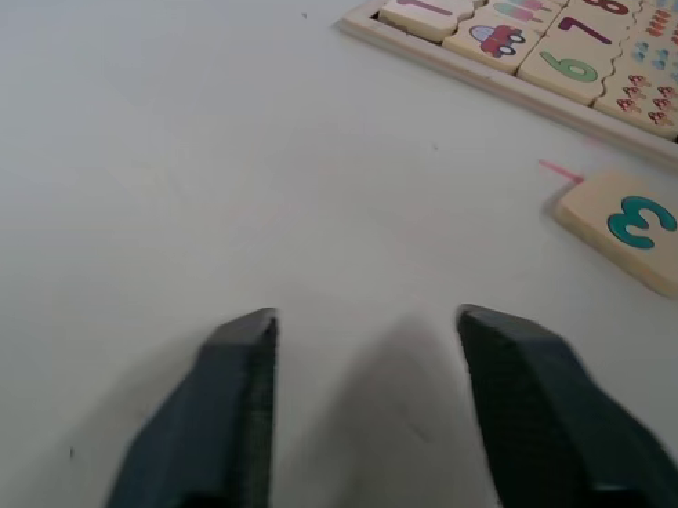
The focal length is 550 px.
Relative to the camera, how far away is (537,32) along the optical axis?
220mm

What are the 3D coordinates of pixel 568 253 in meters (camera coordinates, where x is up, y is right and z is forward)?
(0.000, 0.061, 0.145)

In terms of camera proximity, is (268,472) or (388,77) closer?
(268,472)

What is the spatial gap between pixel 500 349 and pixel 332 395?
1.47 inches

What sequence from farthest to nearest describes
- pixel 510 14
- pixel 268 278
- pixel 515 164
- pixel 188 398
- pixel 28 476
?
1. pixel 510 14
2. pixel 515 164
3. pixel 268 278
4. pixel 28 476
5. pixel 188 398

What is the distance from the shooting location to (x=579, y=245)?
0.148m

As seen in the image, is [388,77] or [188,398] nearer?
[188,398]

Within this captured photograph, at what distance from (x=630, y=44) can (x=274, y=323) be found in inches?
8.24

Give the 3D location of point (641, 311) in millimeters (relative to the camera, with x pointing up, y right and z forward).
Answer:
(-14, 76, 136)

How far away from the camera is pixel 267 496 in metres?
0.080

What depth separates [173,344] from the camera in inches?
4.22

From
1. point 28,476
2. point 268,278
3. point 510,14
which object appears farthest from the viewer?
point 510,14

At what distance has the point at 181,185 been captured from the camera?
13.9 centimetres

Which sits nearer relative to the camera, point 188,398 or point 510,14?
point 188,398

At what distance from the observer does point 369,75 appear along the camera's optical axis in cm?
19.2

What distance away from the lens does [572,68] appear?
0.202 m

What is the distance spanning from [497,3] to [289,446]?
211mm

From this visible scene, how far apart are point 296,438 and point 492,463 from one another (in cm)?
3.5

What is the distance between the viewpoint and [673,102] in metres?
0.198

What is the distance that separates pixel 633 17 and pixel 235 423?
269 mm

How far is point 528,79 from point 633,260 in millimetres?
85

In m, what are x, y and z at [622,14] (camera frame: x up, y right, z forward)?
(0.108, 0.128, 0.248)

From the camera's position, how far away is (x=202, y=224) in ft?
0.428
